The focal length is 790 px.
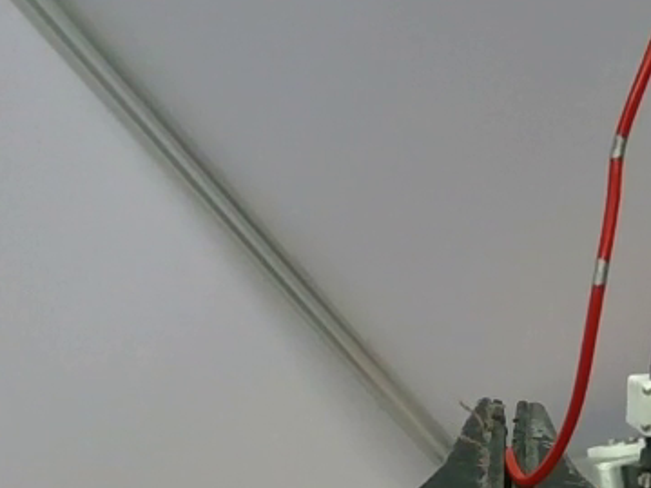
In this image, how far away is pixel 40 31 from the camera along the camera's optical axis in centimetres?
96.3

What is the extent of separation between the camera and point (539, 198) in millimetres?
851

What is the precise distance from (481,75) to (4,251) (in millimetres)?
489

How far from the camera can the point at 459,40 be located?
797 millimetres

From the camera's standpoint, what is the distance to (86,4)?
95.9cm

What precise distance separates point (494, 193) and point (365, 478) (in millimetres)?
415

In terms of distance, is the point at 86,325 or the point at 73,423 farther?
the point at 86,325

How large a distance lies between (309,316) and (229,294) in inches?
4.64

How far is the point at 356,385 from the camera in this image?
1.082 meters

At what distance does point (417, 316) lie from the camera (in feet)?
3.332

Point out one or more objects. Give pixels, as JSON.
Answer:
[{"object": "thin red cable", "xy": [613, 195]}]

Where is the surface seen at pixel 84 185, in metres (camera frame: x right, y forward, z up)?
(-0.247, 0.920, 0.058)

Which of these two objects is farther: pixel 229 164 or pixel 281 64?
pixel 229 164

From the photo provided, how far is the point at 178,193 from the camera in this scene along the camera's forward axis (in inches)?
39.60

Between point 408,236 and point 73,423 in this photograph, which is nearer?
point 73,423

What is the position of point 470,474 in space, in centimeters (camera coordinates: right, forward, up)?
(1.9, 9.9, -3.0)

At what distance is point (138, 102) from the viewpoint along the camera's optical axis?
0.992 m

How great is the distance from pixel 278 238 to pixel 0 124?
318mm
